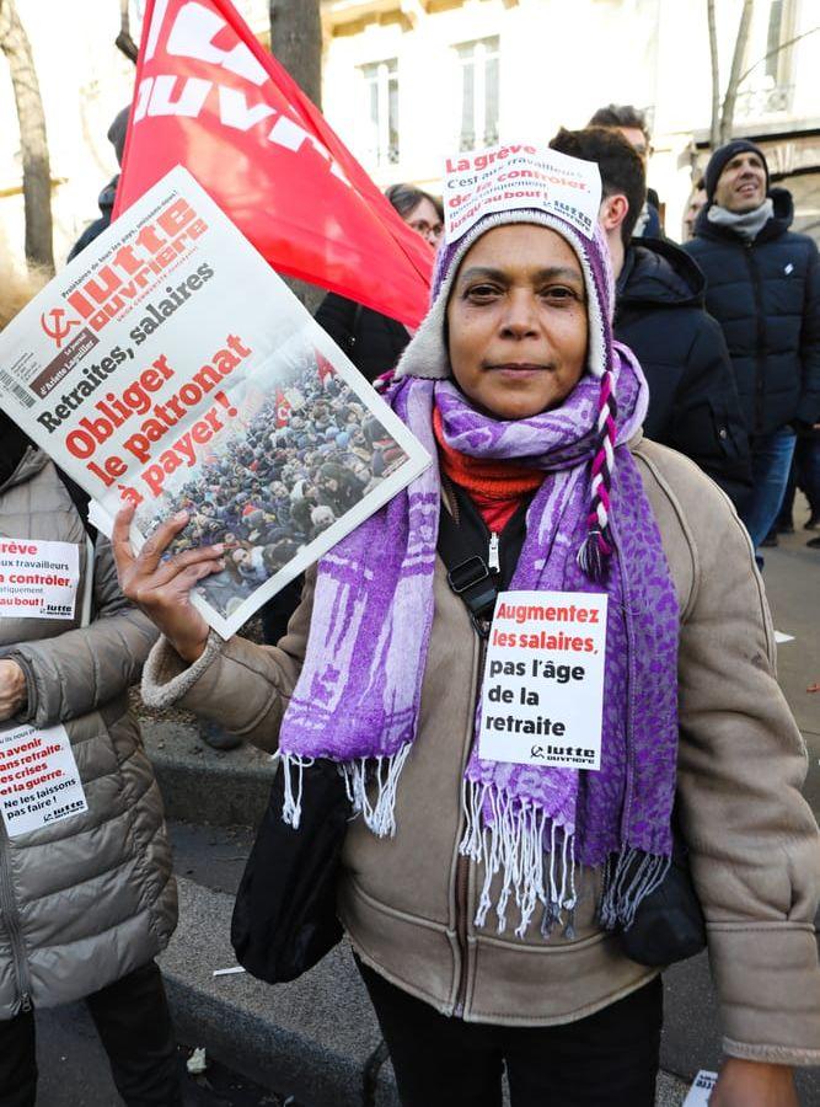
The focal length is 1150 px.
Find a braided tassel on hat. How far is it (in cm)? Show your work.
Position in the image: (600, 486)
Edges: (593, 579), (607, 368)
Size in the image = sqrt((607 - 593)^2 + (579 - 368)^2) = 211 px
Real size ≈ 20.7 cm
Depth = focal length * real size / size in the image = 1150 * 20.7 / 211 = 112.8 cm
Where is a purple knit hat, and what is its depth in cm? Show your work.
Position in the image: (598, 348)
Edges: (483, 219), (609, 555)
Size in the image = sqrt((609 - 483)^2 + (555 - 219)^2) = 359 px
Real size ≈ 37.0 cm
Depth = focal length * real size / size in the image = 1150 * 37.0 / 359 = 118.5 cm
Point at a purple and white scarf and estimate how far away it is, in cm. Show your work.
Position in the image: (397, 634)
Edges: (451, 383), (525, 929)
Size in the image = sqrt((525 - 451)^2 + (929 - 383)^2) = 551 px
Real size ≈ 54.6 cm
Depth = focal length * real size / size in the image = 1150 * 54.6 / 551 = 114.0 cm
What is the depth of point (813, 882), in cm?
110.5
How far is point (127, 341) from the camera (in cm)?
110.4
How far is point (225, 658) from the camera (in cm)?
122.0
